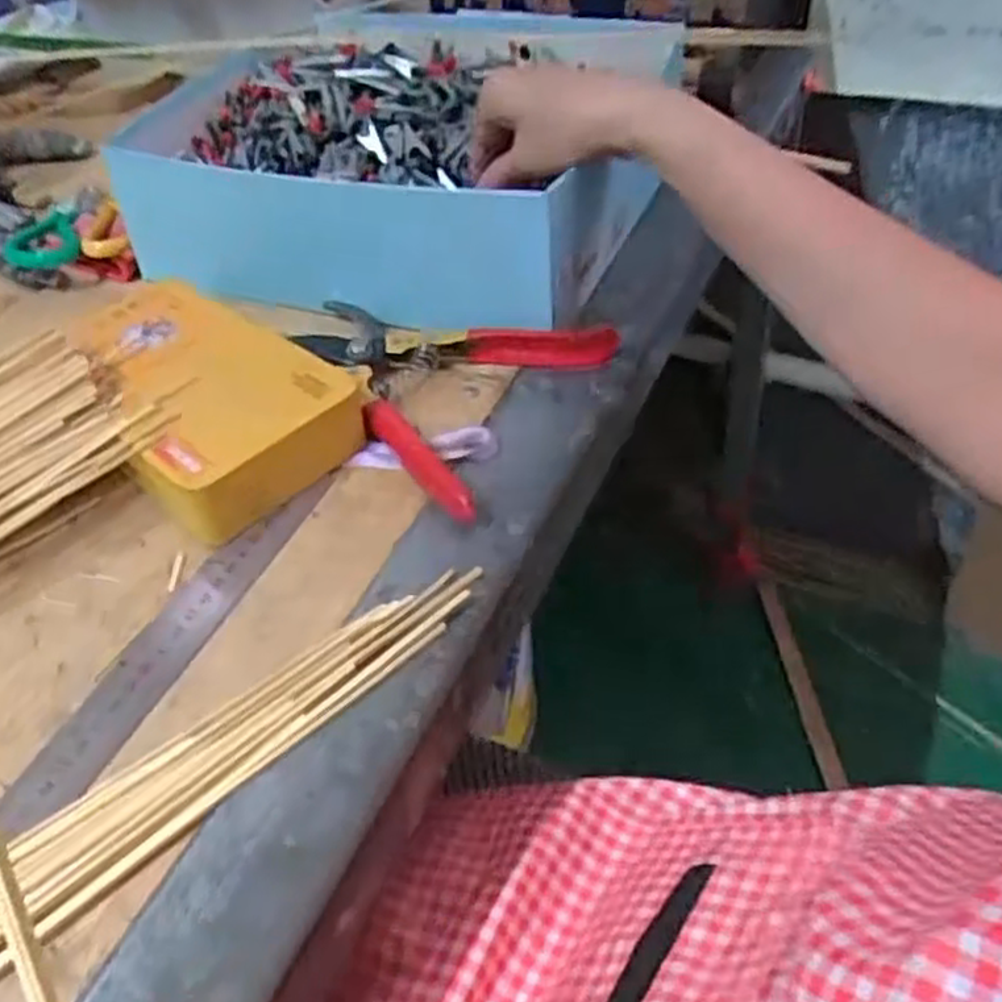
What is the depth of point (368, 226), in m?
0.61
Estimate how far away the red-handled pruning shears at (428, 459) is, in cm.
51.8
